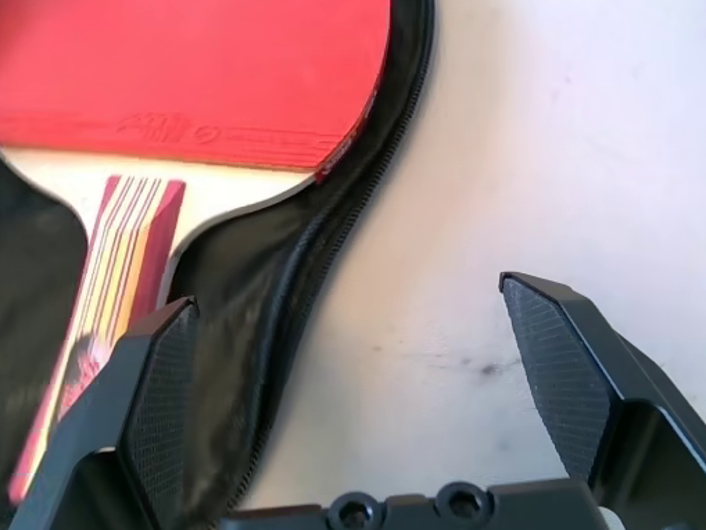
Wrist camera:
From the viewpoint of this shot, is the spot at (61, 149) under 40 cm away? Yes
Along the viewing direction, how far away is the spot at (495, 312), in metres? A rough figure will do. Somewhere near 0.18 m.
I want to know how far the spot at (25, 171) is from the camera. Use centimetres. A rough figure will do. Roughly 19 cm from the viewpoint.
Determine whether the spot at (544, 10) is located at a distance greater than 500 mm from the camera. No
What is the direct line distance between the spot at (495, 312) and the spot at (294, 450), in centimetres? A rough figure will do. Close to 8 cm.
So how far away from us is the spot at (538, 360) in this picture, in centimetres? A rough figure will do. The spot at (538, 360) sits about 11 cm away.
